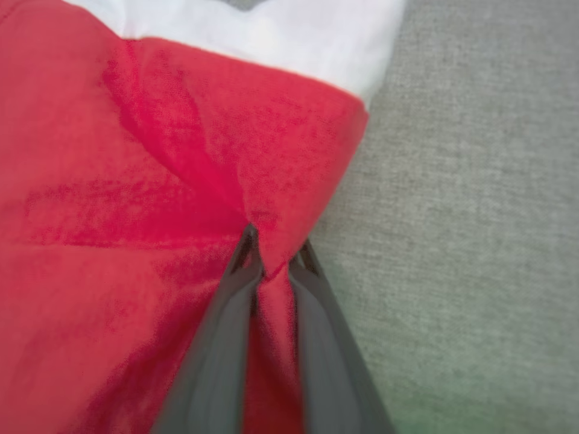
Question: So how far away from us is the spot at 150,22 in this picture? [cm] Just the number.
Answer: 12.3

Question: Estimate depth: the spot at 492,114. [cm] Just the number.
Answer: 10.2

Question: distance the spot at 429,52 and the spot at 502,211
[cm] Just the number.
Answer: 6.6

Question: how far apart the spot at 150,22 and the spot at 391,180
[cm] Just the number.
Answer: 12.2

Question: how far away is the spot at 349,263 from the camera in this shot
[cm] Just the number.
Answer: 9.5

